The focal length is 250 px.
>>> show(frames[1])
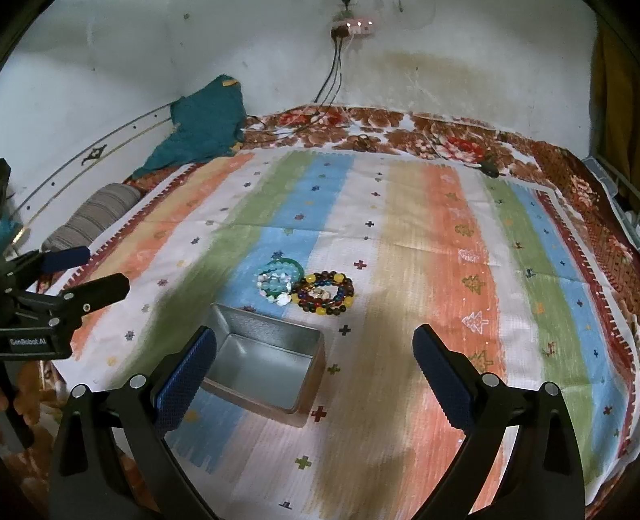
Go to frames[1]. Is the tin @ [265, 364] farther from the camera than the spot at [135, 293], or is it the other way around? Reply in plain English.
That would be the spot at [135, 293].

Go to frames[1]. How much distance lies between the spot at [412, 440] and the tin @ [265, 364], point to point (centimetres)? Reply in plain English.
Estimated: 19.6 centimetres.

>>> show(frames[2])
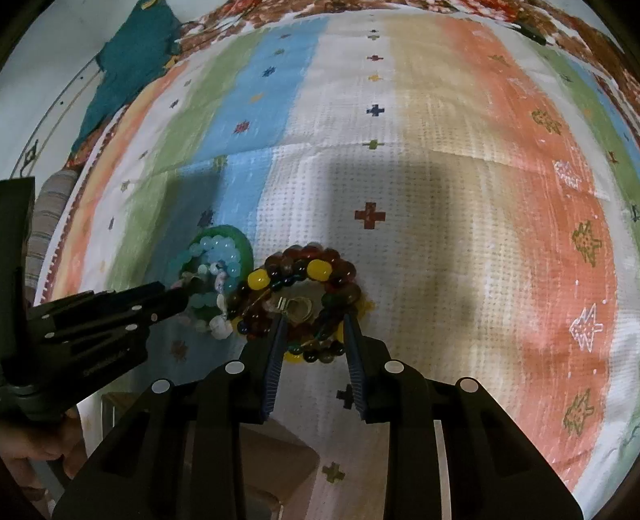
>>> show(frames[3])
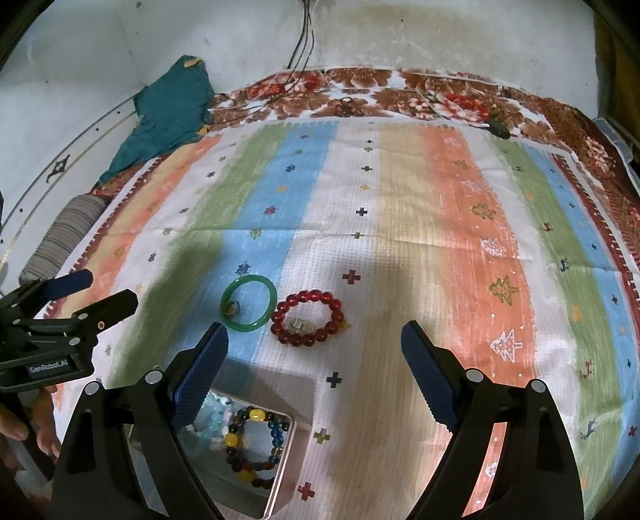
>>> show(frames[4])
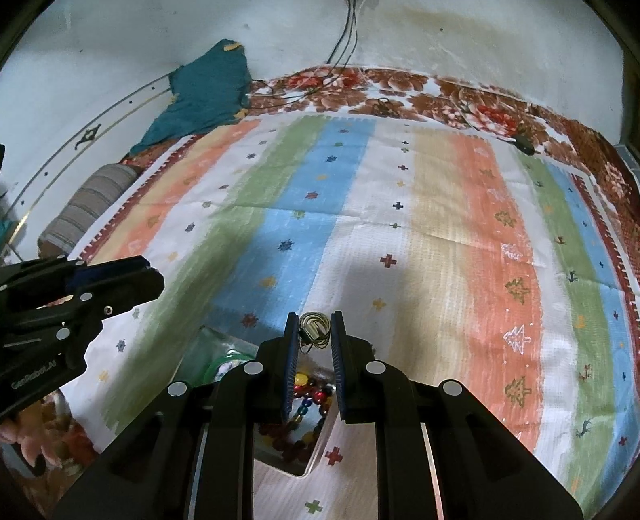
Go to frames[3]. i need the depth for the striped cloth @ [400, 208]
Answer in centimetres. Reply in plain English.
About 33.8 centimetres from the camera.

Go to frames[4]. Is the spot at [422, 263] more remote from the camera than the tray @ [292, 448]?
Yes.

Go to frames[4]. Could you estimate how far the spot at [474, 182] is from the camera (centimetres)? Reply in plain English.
Somewhere near 38.8 centimetres.

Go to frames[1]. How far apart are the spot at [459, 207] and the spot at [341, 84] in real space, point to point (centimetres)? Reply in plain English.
Around 73.7 centimetres.

